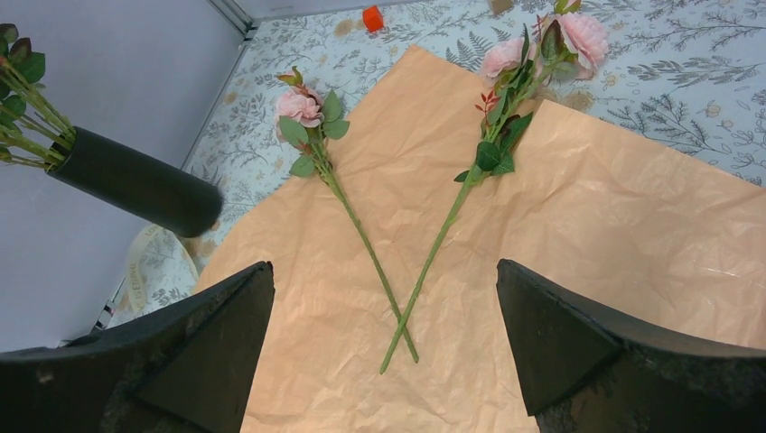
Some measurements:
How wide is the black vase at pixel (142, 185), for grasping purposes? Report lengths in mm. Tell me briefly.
Roughly 83 millimetres.

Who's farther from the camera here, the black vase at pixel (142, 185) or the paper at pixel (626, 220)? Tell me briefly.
My answer is the black vase.

